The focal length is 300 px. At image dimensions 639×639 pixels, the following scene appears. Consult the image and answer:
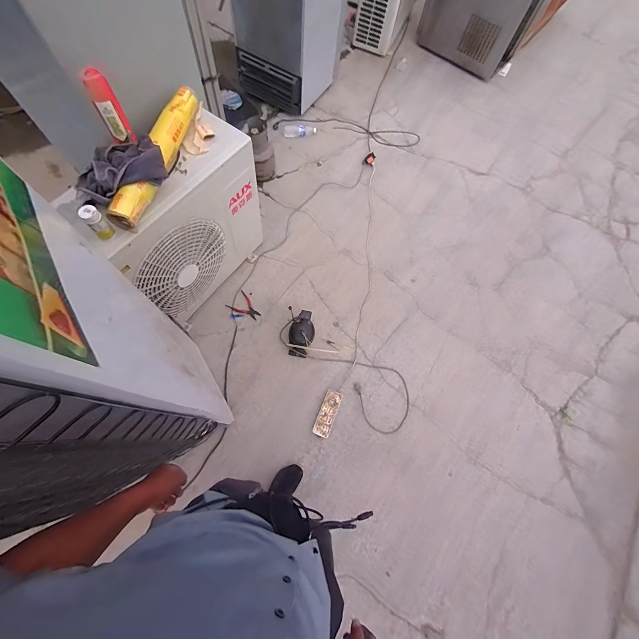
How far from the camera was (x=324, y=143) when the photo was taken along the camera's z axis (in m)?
2.172

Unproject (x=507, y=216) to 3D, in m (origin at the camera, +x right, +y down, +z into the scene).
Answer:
(1.304, -0.714, 2.079)

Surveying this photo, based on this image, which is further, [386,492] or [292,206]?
[292,206]

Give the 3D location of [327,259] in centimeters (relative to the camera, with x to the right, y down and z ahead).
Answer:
(5.1, -36.1, 179.9)

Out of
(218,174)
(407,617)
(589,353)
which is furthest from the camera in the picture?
(589,353)

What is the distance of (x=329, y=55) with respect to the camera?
7.093 ft

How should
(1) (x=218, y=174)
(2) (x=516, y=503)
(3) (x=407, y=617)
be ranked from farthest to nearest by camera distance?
1. (2) (x=516, y=503)
2. (3) (x=407, y=617)
3. (1) (x=218, y=174)

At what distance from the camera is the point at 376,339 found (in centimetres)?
167.2

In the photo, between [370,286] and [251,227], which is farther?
[370,286]

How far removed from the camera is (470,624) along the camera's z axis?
49.40 inches

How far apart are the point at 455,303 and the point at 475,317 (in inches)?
5.57

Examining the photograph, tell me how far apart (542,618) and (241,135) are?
232.1cm

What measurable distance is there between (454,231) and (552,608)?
2000 millimetres

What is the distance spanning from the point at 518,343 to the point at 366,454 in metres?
1.113

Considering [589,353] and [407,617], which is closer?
[407,617]

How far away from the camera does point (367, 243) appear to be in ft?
6.171

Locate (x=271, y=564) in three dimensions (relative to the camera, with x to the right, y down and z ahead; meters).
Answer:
(-0.064, 0.325, 0.397)

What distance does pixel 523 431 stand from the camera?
1562 millimetres

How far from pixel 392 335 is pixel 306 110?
1825 millimetres

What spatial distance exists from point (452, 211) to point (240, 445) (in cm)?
202.5

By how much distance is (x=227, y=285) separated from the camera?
1.663m

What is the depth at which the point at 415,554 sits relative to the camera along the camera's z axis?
1330 mm

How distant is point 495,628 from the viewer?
125.6cm
